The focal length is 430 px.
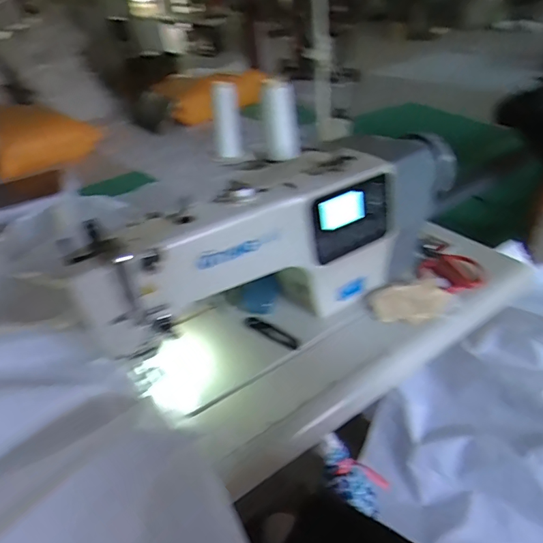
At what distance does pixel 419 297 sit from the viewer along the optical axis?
70.2cm

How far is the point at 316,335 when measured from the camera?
2.166 feet

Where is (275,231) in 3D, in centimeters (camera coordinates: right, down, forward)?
(0.5, -5.3, 57.1)

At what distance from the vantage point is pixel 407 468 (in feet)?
2.812

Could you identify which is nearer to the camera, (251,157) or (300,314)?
(300,314)

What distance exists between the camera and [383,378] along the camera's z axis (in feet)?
2.079

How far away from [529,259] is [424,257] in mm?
397

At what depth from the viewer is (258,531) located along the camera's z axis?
1068mm

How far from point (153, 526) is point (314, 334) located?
1.088 ft

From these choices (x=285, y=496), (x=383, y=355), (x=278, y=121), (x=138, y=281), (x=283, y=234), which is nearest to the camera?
(x=138, y=281)

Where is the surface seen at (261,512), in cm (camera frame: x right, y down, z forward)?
(-2.5, 60.8, 108.7)

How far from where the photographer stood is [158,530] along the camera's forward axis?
44.0 centimetres

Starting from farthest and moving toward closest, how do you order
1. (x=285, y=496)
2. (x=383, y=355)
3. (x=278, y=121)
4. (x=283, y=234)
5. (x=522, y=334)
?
(x=285, y=496) > (x=278, y=121) > (x=522, y=334) > (x=383, y=355) > (x=283, y=234)

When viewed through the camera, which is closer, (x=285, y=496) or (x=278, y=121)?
(x=278, y=121)

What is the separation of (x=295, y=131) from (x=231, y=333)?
0.531m

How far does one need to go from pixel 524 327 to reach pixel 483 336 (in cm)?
7.7

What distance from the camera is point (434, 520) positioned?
773 millimetres

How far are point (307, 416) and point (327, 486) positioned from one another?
199 mm

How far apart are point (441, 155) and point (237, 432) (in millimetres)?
561

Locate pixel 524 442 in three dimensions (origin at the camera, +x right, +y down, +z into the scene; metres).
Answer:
(0.451, 0.304, 0.764)

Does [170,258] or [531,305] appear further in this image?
[531,305]

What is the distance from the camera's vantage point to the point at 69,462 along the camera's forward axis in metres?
0.430

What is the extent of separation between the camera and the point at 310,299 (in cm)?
68.5
